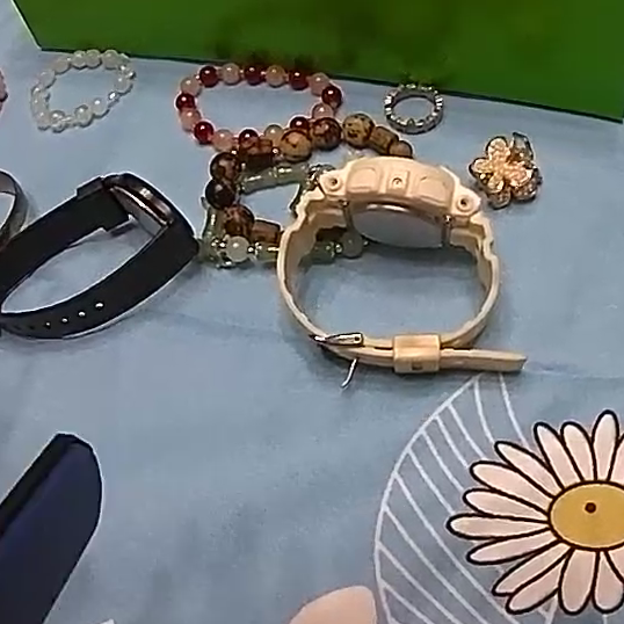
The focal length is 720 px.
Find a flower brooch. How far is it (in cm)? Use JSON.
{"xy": [506, 172], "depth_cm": 23.4}
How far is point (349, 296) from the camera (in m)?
0.226
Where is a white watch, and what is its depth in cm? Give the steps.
Pixel: (403, 203)
Edges: (398, 157), (401, 372)
Apparent size = sqrt((401 - 398)^2 + (372 - 157)^2) = 215 px
Physical size: about 6.0 cm
Distance = focal length * physical size / apparent size = 720 * 6.0 / 215 = 20.1 cm
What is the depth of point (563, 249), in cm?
23.0
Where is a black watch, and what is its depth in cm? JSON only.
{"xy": [107, 203], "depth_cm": 23.0}
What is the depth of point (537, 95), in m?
0.258
